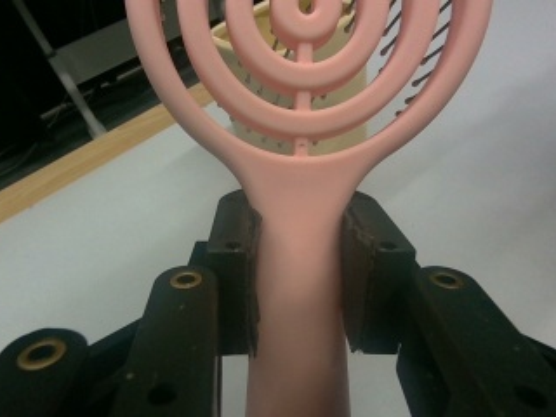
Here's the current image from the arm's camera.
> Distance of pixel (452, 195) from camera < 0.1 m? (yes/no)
No.
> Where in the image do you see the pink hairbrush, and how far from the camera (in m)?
(299, 261), 0.079 m
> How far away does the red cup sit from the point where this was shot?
I can't see the red cup here.
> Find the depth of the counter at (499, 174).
It's about 0.268 m away.
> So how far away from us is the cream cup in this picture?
0.075 m, roughly.
